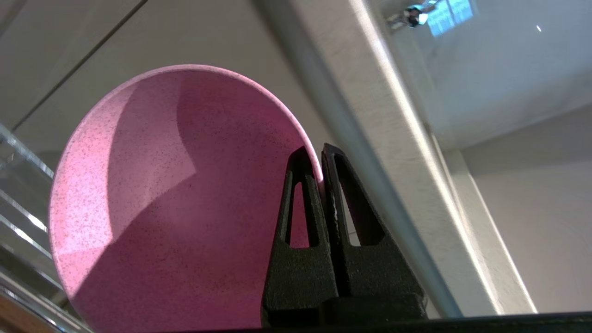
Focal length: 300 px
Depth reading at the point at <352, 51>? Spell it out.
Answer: twenty-three centimetres
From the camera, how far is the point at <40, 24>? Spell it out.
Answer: thirty centimetres
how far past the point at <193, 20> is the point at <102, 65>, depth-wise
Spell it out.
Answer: four centimetres
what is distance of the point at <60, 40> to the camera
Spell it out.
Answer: thirty-one centimetres
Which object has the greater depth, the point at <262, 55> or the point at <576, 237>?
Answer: the point at <576, 237>
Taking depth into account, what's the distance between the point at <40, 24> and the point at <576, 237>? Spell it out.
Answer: eighty-three centimetres
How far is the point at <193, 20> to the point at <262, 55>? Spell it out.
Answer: seven centimetres
